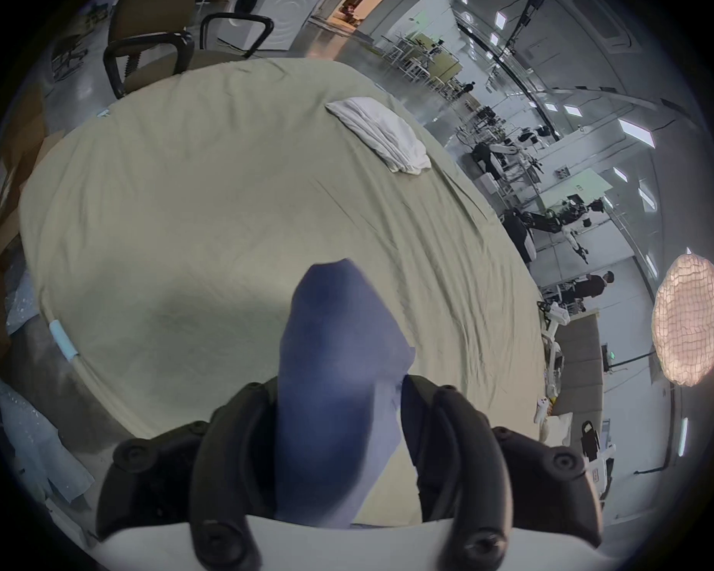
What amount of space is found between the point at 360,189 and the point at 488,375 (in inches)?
19.04

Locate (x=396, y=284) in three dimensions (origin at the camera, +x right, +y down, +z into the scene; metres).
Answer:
(0.060, -0.001, 0.328)

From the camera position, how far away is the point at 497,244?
70.1cm

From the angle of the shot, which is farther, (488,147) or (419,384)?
(488,147)

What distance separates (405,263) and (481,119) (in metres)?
6.554

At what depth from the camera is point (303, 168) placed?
11.52 inches

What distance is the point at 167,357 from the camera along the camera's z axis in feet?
0.448

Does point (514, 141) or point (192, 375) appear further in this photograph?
point (514, 141)

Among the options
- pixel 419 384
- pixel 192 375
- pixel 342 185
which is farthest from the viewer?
pixel 342 185

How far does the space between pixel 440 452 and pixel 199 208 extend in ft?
0.928

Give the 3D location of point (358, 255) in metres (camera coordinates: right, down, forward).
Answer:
(0.002, -0.042, 0.304)

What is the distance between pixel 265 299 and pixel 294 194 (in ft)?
0.488

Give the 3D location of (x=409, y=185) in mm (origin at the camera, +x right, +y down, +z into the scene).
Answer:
(120, -227, 450)

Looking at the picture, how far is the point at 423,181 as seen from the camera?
498 mm

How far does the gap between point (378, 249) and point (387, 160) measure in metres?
0.235

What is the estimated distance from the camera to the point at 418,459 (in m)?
0.076

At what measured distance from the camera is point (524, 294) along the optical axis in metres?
0.779

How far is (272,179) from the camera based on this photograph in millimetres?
255

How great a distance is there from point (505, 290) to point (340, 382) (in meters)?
0.723

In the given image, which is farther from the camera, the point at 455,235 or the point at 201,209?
the point at 455,235

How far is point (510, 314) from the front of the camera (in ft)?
1.934

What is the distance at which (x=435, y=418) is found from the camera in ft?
0.236

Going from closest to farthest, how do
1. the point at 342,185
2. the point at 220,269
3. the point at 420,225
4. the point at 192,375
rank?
the point at 192,375 → the point at 220,269 → the point at 342,185 → the point at 420,225
